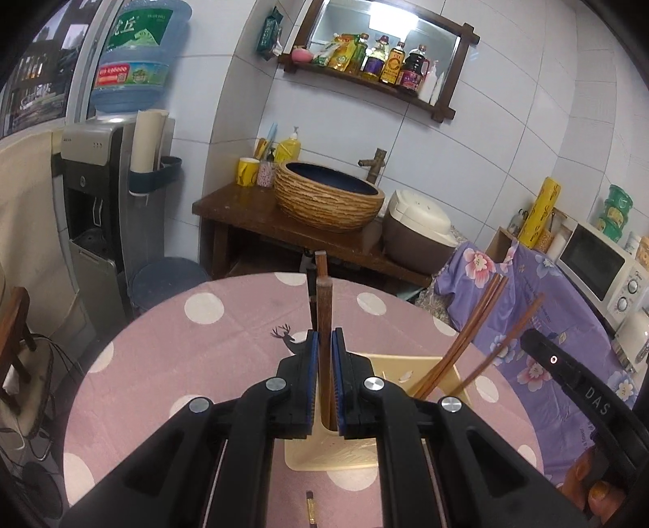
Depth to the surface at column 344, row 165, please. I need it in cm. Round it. 102 cm or so.
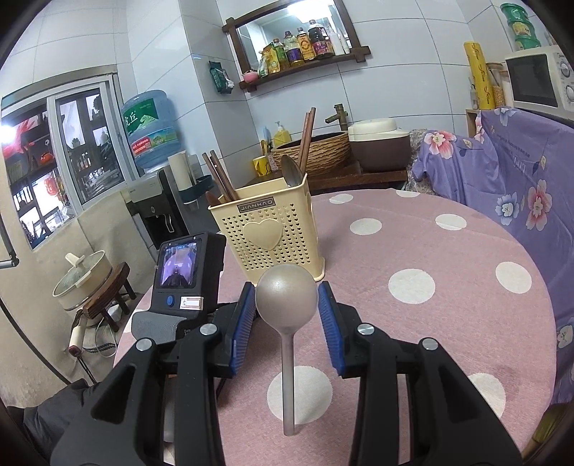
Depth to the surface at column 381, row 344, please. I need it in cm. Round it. 7 cm or so.
